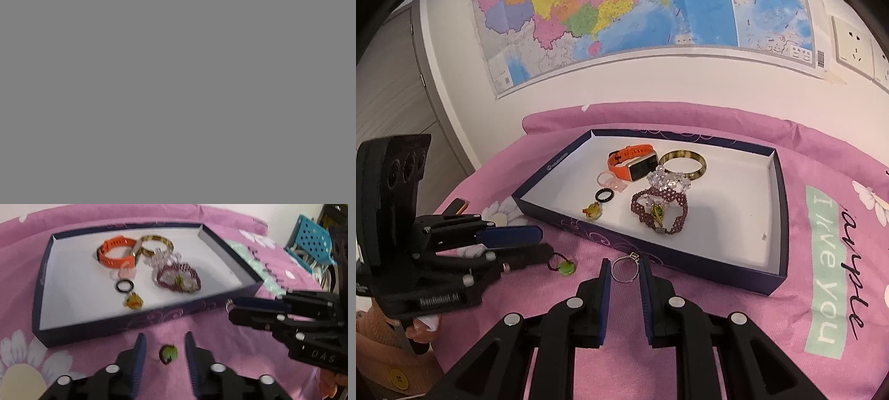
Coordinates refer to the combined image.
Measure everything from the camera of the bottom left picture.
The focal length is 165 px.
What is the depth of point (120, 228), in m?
0.258
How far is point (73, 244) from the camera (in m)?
0.229
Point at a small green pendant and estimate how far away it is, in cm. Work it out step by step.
Position in the image: (168, 354)
Opposite edges: (159, 358), (177, 347)
Apparent size = sqrt((177 - 159)^2 + (358 - 347)^2) = 21 px
Physical size: about 1.9 cm
Distance from the camera = focal length * physical size / apparent size = 165 * 1.9 / 21 = 14.9 cm
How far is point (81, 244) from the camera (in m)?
0.234
